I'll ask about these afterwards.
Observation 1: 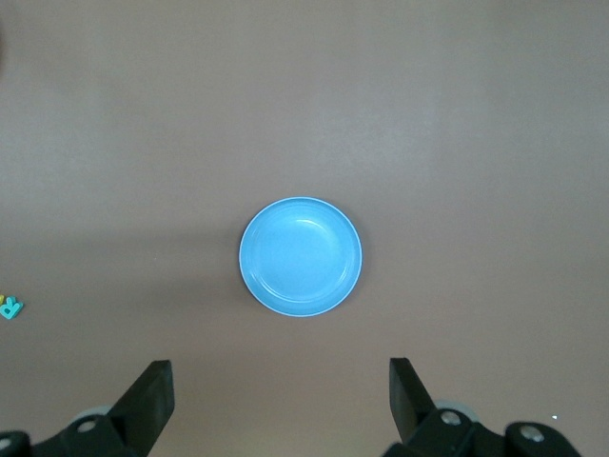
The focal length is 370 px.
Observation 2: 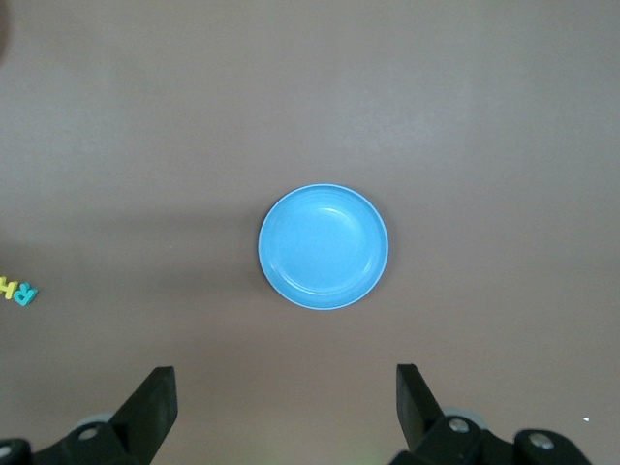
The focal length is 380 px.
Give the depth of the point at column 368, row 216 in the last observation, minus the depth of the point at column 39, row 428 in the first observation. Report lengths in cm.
-8.6
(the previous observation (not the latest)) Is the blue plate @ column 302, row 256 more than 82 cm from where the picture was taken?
No
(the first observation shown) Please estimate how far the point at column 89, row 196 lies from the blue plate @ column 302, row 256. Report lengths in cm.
36.4
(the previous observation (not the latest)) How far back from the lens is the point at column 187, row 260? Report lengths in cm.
61.7
